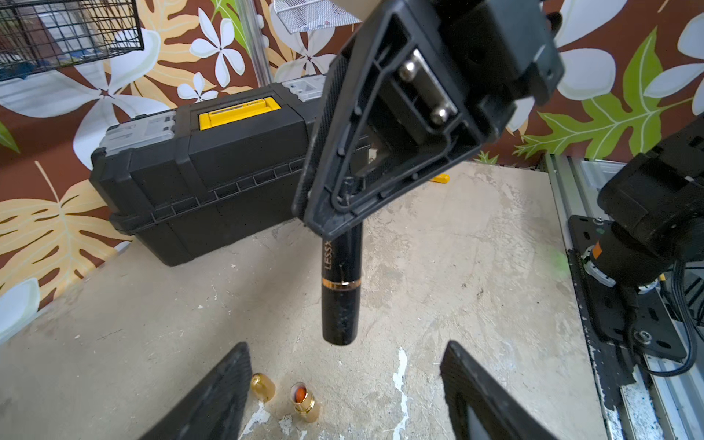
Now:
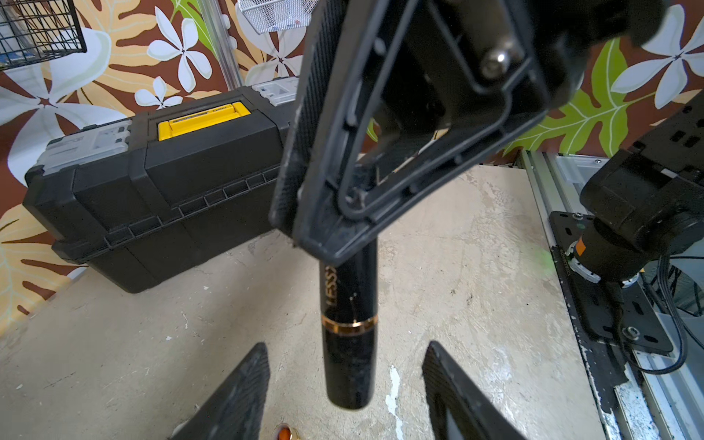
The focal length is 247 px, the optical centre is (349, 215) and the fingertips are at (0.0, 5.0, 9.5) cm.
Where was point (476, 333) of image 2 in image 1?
[484, 325]
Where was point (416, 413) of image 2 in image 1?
[421, 391]
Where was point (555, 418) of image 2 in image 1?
[556, 409]
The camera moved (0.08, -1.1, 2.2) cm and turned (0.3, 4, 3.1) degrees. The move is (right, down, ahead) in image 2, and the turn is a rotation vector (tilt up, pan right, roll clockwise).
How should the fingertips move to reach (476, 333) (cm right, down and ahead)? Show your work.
Match in image 1: (484, 325)
Lens distortion: small
Corrected for the turn = (484, 325) rotated by (-0.3, -4, -3.1) degrees = (468, 316)
Parallax in y = 316 - 333 = -17 px
Pixels from centre = 316 - 215 = 101 px
Depth = (focal length * move down - pixels from centre * move ahead) / parallax = (247 * (-1.1) - 101 * 2.2) / (-17) = (-271.7 - 222.2) / (-17) = -493.9 / (-17) = 29.1 cm
Right of the camera ~ 14.9 cm
Down from the camera ~ 12.9 cm
Offset = (right, down, depth) - fingertips = (14.9, 12.9, 29.1) - (0.0, 5.0, 9.5) = (14.9, 7.9, 19.6) cm
If I closed now, would that point be between the fingertips? no
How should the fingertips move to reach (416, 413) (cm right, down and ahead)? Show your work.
Match in image 1: (421, 391)
Lens distortion: small
Corrected for the turn = (421, 391) rotated by (-0.3, -4, -3.1) degrees = (412, 386)
Parallax in y = 386 - 413 = -27 px
Pixels from centre = 386 - 215 = 171 px
Depth = (focal length * move down - pixels from centre * move ahead) / parallax = (247 * (-1.1) - 171 * 2.2) / (-27) = (-271.7 - 376.2) / (-27) = -647.9 / (-27) = 24.0 cm
Right of the camera ~ 6.5 cm
Down from the camera ~ 18.0 cm
Offset = (right, down, depth) - fingertips = (6.5, 18.0, 24.0) - (0.0, 5.0, 9.5) = (6.5, 13.0, 14.5) cm
If I closed now, would that point be between the fingertips? no
